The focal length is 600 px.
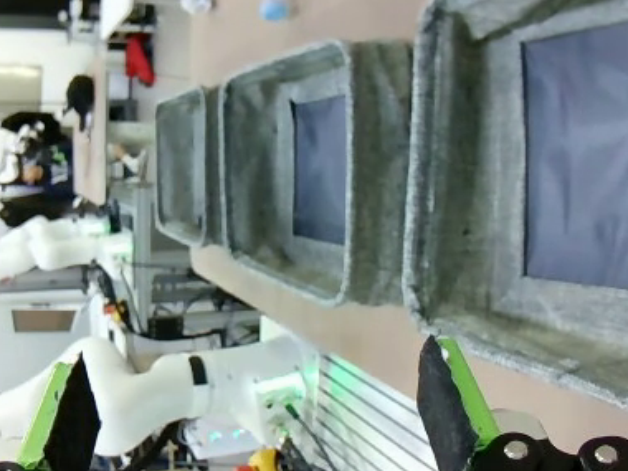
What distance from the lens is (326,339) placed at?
671mm

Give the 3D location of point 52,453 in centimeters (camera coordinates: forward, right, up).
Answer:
(10.1, -4.8, -4.2)

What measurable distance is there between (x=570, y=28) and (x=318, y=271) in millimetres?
388

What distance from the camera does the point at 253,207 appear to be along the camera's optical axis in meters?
0.724

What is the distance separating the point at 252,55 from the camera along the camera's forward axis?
82.9cm

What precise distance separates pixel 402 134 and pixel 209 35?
24.94 inches

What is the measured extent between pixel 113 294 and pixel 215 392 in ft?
5.817

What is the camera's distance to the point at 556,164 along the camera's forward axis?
367 millimetres

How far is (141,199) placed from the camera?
2317mm

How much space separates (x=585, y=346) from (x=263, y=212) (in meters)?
0.470

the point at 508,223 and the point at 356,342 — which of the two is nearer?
the point at 508,223

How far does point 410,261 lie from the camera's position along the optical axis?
0.394 m

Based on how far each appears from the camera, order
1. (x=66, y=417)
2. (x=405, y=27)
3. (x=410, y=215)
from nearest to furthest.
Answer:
(x=66, y=417)
(x=410, y=215)
(x=405, y=27)

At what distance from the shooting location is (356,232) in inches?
18.41

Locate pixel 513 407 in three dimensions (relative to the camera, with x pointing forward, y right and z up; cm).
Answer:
(41.1, 14.6, -12.4)

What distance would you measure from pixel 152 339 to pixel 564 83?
233.1 centimetres

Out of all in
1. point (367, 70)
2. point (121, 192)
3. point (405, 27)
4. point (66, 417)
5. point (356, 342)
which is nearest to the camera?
point (66, 417)

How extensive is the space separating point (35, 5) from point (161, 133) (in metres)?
5.176

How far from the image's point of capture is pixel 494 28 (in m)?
0.378

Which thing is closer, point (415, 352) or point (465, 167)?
point (465, 167)

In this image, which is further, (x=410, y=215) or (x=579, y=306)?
(x=410, y=215)

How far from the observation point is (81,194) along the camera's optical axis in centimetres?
248.7

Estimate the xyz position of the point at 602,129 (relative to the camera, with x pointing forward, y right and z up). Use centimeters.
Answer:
(33.2, 17.5, 6.1)
